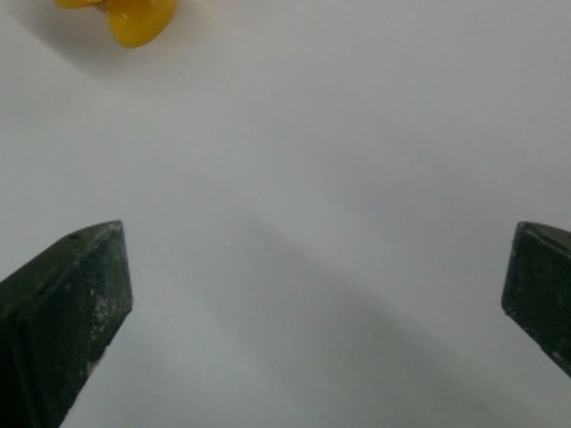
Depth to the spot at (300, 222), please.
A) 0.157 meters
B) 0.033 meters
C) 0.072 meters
A)
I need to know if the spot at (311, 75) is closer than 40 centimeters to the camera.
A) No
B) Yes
B)
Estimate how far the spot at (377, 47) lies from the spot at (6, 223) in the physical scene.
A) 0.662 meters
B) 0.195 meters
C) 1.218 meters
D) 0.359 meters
B)
